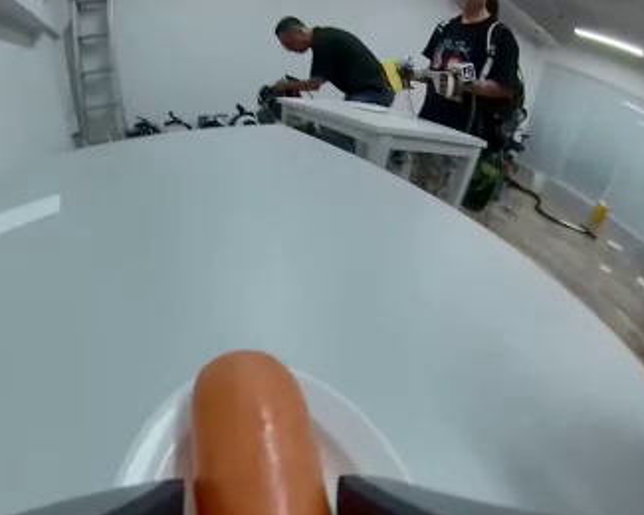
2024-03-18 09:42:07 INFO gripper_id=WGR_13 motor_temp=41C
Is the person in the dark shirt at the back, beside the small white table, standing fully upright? No, that person is bending forward.
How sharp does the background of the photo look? Somewhat soft and blurry
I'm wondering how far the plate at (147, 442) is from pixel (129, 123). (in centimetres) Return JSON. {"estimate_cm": 356.0}
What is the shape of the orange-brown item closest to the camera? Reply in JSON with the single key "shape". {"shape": "cylinder with a rounded end"}
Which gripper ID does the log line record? WGR_13
